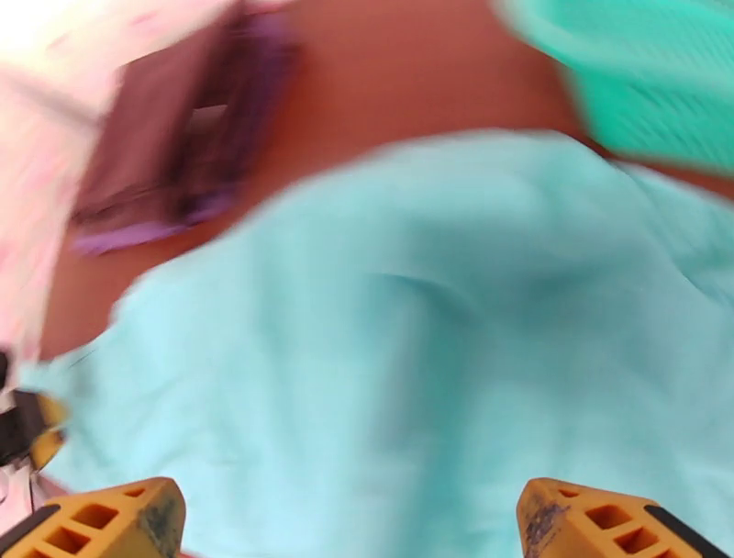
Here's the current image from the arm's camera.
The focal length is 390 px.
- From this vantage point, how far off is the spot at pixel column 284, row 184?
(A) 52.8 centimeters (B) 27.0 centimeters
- B
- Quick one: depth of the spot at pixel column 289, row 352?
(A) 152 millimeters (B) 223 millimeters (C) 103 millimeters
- B
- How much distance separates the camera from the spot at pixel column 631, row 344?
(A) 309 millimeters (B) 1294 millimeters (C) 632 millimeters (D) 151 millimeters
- D
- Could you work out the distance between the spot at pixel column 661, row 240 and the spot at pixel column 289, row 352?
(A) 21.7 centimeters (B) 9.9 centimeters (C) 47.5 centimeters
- A
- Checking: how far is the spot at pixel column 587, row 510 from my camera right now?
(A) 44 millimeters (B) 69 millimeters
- B
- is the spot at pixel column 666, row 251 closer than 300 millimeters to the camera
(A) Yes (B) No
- A
